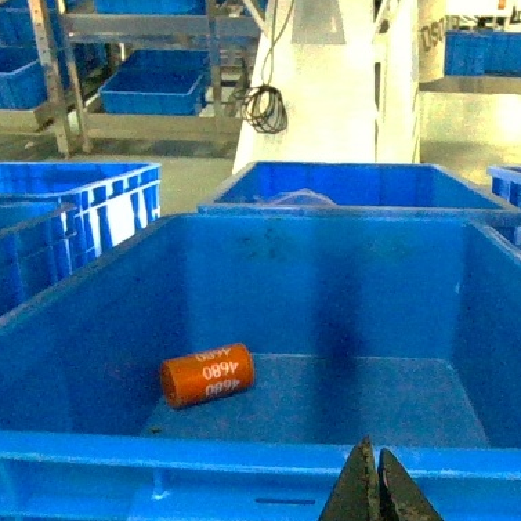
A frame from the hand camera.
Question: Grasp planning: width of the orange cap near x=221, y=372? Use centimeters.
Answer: About 4.4 centimeters

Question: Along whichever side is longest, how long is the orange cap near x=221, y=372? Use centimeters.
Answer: About 8.6 centimeters

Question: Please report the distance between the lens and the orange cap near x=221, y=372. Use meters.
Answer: About 0.519 meters

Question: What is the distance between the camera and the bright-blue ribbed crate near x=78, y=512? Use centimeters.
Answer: About 19.2 centimeters

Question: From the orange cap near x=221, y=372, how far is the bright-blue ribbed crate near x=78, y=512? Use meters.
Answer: About 0.328 meters

